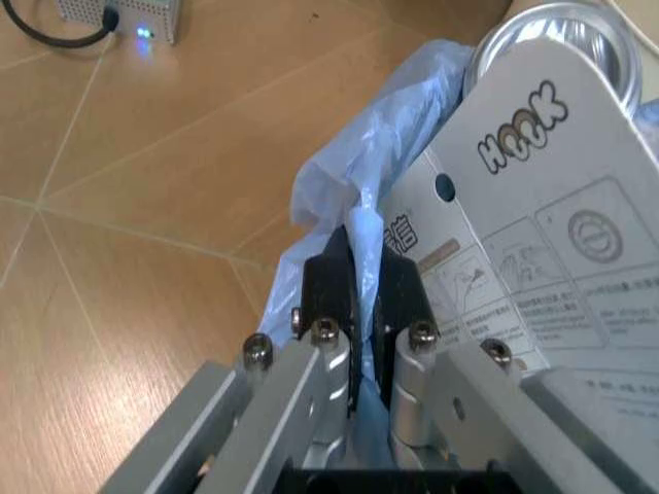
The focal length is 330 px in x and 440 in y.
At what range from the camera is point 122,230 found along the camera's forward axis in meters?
0.363

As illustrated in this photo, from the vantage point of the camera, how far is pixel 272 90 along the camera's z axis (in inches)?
18.78

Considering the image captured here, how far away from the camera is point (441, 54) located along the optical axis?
0.477ft

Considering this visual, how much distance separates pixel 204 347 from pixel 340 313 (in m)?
0.299

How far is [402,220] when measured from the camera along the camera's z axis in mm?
141

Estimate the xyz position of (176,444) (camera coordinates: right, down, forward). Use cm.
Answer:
(-2.9, 2.8, 6.3)

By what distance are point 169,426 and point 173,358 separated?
30.6cm

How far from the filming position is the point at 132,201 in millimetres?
375

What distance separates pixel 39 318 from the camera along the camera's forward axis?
1.040 ft

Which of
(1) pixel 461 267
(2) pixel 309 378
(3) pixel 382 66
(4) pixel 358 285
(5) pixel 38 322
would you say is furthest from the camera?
(3) pixel 382 66

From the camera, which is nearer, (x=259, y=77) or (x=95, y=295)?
(x=95, y=295)

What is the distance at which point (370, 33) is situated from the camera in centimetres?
57.1

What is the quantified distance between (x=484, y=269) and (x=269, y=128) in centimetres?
38.6

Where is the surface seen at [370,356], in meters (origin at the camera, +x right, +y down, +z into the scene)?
(0.013, 0.024, 0.100)

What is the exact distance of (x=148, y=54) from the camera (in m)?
0.437

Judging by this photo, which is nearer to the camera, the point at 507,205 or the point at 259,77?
the point at 507,205

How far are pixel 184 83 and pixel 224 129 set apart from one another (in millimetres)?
72

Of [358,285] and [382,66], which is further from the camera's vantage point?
[382,66]

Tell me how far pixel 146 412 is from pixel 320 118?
0.351m

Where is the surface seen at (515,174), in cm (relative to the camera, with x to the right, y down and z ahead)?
(5.7, -1.7, 10.1)

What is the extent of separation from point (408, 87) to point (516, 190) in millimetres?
58

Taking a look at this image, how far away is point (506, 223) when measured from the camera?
108 mm

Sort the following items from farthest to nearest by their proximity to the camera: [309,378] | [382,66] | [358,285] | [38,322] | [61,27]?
1. [382,66]
2. [61,27]
3. [38,322]
4. [358,285]
5. [309,378]
